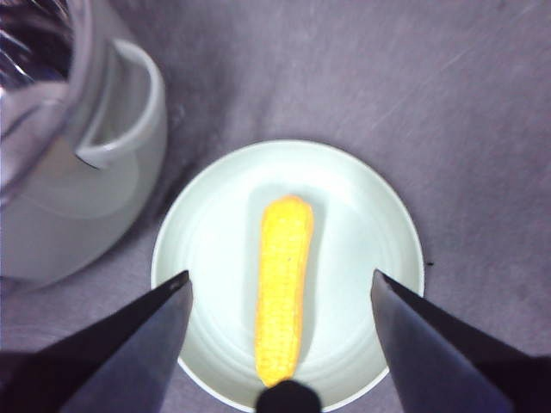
Where's the cob near x=282, y=289 relative to you, gripper frame, all three ways?
(A) right: 0 cm / up: 8 cm / forward: 11 cm
(B) right: 0 cm / down: 8 cm / forward: 11 cm
Answer: (B) right: 0 cm / down: 8 cm / forward: 11 cm
Distance between end-effector fingertips and the plate near x=207, y=233?
(A) 38 cm
(B) 19 cm
(C) 73 cm
(D) 10 cm
Answer: (B) 19 cm
